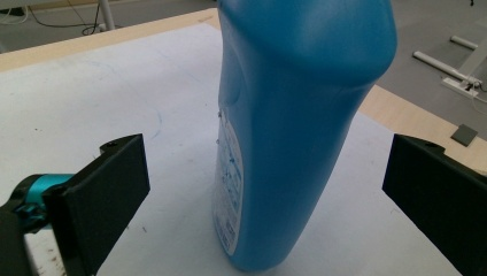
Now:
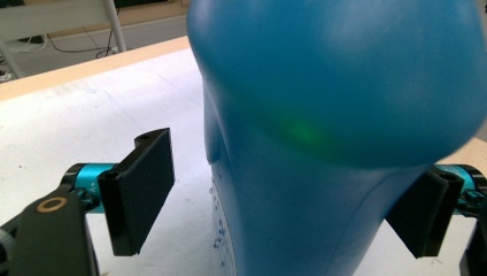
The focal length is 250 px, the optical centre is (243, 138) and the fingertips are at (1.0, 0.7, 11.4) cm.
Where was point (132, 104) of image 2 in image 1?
[135, 77]
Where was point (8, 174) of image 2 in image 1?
[26, 135]
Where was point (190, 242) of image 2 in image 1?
[194, 193]
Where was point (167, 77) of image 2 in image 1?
[166, 54]
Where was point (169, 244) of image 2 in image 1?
[176, 195]
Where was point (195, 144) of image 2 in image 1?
[197, 116]
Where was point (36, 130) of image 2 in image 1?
[46, 98]
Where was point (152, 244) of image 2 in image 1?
[160, 196]
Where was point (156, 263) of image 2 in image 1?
[166, 209]
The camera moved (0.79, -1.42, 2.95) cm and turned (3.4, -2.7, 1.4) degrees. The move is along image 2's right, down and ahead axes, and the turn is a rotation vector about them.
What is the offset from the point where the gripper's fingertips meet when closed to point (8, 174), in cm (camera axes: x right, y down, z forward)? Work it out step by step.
In image 1: (26, 135)
Lens distortion: small
With the camera's turn undone = (26, 135) rotated by (-3.4, 2.7, -1.4) degrees = (46, 155)
Disparity in x = 46 − 8 = 38 px
Pixels from centre = 46 − 243 = -197 px
Depth = (focal length × move right − pixels from centre × move ahead) ÷ disparity = (250 × 0.79 − (-197) × 2.95) ÷ 38 = (197.5 − (-581.15)) ÷ 38 = 778.65 ÷ 38 = 20.5 cm
Right of the camera ≈ -19.5 cm
Down from the camera ≈ 3.0 cm
Offset = (right, down, depth) − fingertips = (-19.5, 3.0, 20.5) − (1.0, 0.7, 11.4) = (-20.5, 2.3, 9.1) cm
Would closing now pinch that exact spot? no
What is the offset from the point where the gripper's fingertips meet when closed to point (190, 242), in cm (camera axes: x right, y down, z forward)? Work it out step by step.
In image 1: (194, 193)
Lens distortion: small
With the camera's turn undone = (194, 193) rotated by (-3.4, 2.7, -1.4) degrees = (207, 209)
Disparity in y = 209 − 242 = -33 px
Pixels from centre = 209 − 138 = 71 px
Depth = (focal length × move down − pixels from centre × move ahead) ÷ disparity = (250 × (-1.42) − 71 × 2.95) ÷ (-33) = (-355 − 209.45) ÷ (-33) = -564.45 ÷ (-33) = 17.1 cm
Right of the camera = (x − centre x) × depth ÷ focal length = (190 − 243) × 17.1 ÷ 250 = -3.6 cm
Down from the camera = (y − centre y) × depth ÷ focal length = (242 − 138) × 17.1 ÷ 250 = 7.1 cm
Offset = (right, down, depth) − fingertips = (-3.6, 7.1, 17.1) − (1.0, 0.7, 11.4) = (-4.6, 6.4, 5.7) cm
Would closing now pinch that exact spot? no
